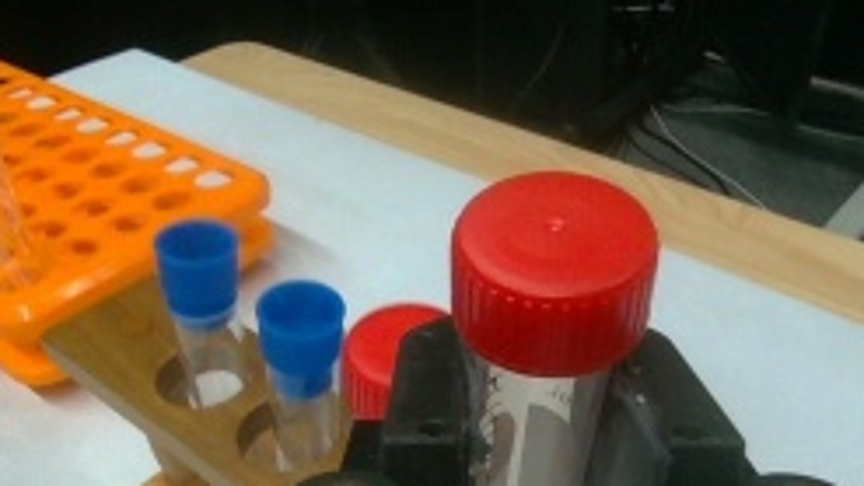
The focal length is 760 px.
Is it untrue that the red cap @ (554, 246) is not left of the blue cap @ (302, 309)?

no

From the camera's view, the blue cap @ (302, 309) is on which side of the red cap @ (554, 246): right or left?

left

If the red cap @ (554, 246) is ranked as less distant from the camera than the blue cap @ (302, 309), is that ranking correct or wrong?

correct

